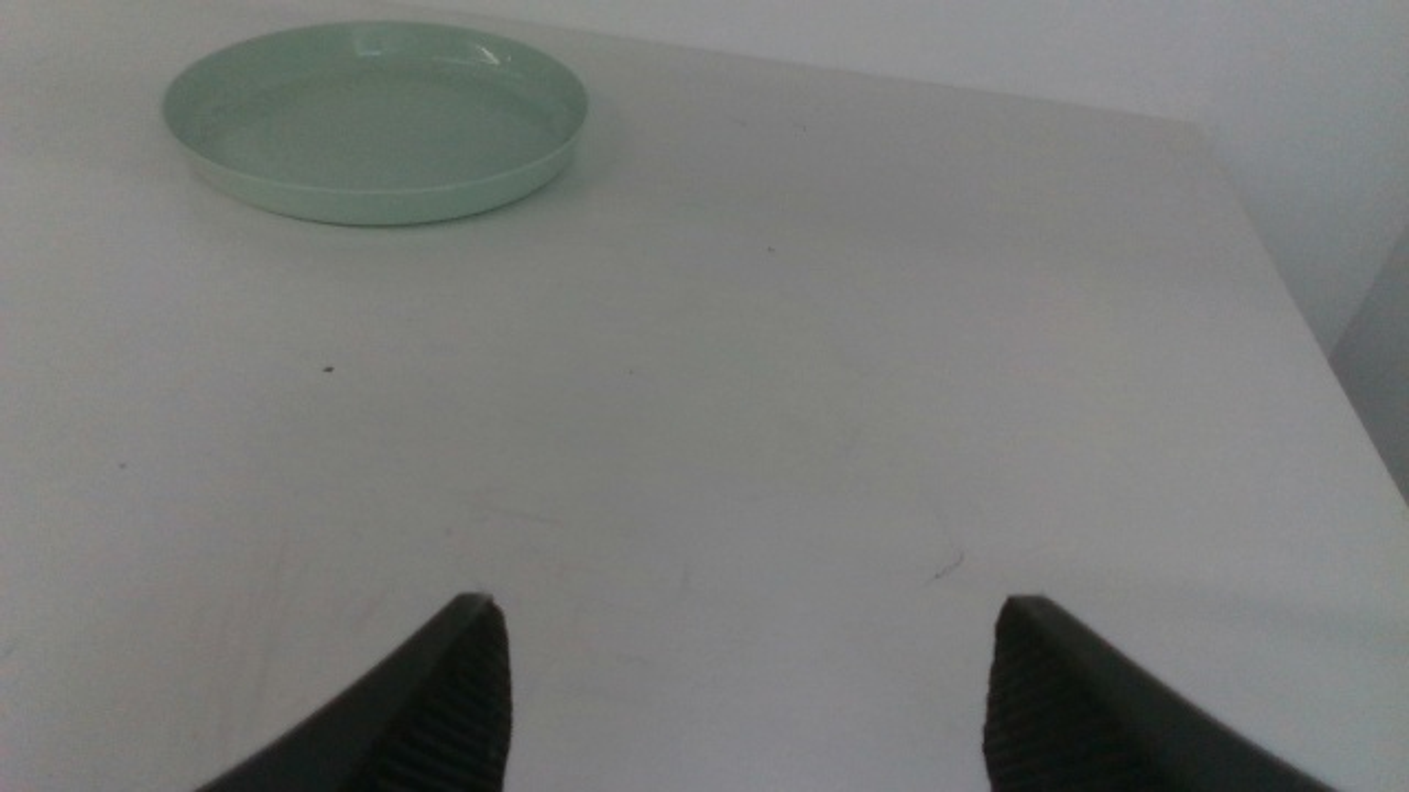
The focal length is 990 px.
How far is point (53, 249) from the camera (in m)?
0.371
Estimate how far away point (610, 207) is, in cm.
44.4
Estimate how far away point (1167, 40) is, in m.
0.569
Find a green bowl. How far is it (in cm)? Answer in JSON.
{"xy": [377, 122], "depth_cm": 47.9}
